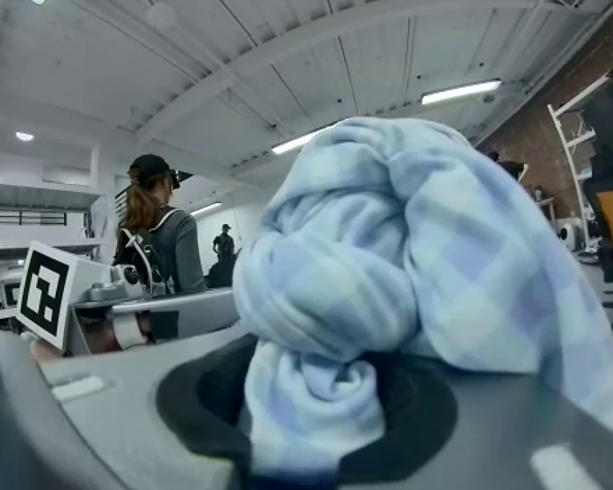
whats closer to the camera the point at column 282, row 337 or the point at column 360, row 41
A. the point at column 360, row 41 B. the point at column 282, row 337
B.
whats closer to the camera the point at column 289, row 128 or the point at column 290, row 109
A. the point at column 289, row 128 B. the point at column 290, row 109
B.
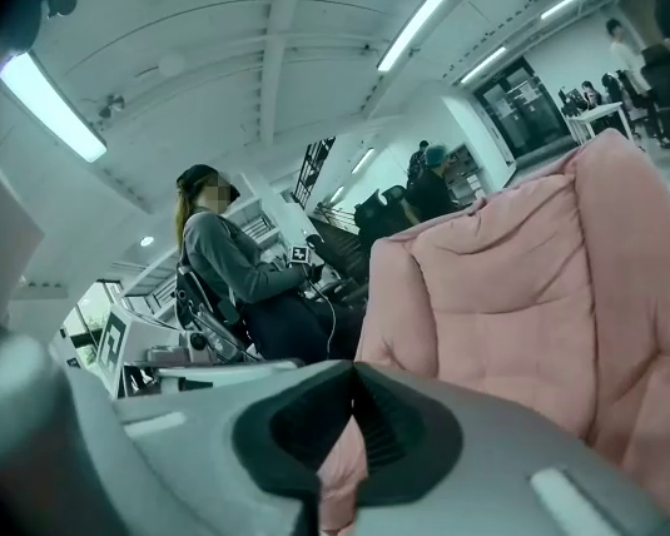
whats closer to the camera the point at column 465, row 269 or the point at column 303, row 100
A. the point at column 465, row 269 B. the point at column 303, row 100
A.
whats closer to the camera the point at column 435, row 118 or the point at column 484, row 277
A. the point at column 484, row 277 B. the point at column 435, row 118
A.
